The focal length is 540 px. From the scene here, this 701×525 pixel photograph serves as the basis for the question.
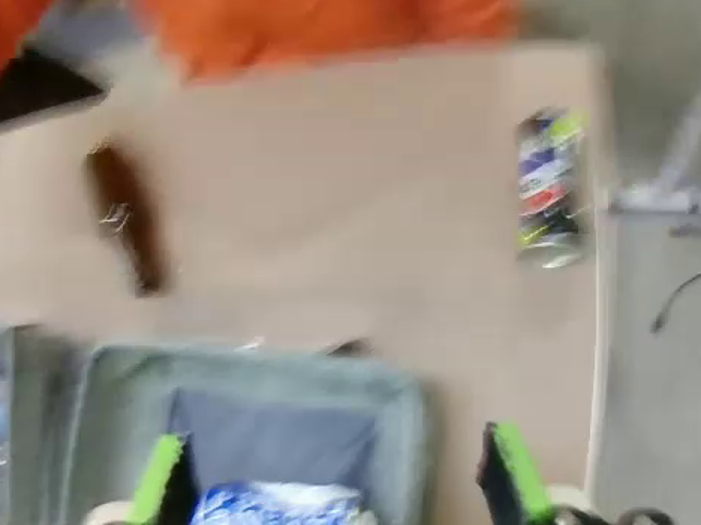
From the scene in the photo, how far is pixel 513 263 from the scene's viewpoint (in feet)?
1.380

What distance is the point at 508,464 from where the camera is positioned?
116 millimetres

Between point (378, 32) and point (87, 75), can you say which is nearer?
point (378, 32)

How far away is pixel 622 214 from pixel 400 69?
959 mm

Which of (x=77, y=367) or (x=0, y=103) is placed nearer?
(x=77, y=367)

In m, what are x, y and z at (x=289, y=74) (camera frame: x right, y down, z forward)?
(-0.064, -0.205, 0.557)

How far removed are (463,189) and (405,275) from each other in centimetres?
9.1

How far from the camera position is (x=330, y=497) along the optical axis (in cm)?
37.3

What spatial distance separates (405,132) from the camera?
48.9 centimetres

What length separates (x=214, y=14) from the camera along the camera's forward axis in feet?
1.789

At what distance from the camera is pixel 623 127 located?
4.326 ft

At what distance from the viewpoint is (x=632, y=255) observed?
1194mm

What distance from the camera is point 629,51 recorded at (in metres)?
1.385

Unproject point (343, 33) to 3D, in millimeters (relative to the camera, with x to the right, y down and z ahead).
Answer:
(-6, -251, 554)

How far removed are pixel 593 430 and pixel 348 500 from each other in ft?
0.624

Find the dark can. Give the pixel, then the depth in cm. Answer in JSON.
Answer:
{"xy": [550, 187], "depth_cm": 38.1}

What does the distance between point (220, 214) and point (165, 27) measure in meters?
0.267

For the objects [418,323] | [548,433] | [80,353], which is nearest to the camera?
[548,433]
